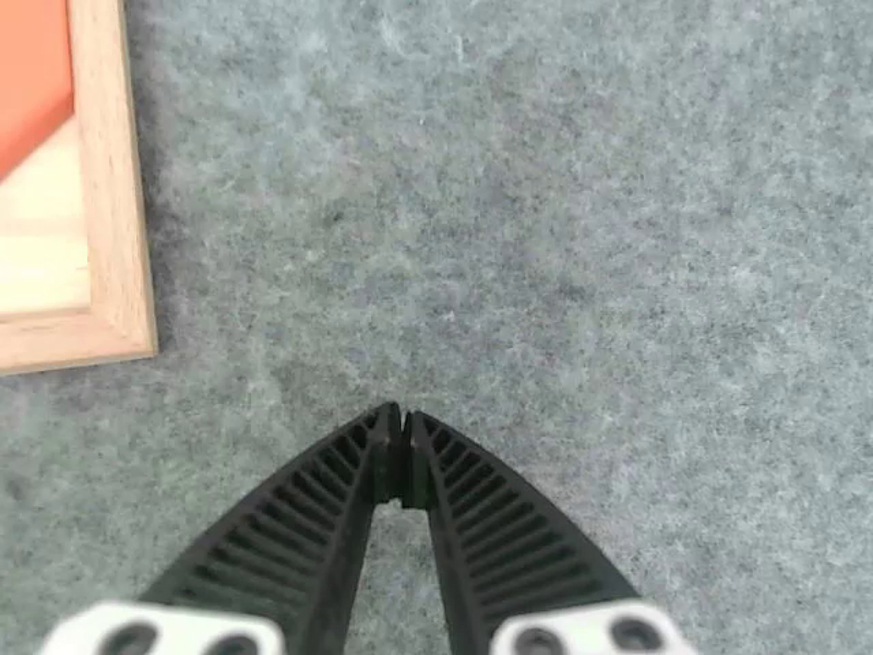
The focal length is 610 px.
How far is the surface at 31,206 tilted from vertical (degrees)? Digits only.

86

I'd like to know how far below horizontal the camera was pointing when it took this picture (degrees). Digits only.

74

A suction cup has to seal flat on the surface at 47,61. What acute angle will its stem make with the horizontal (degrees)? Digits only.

84

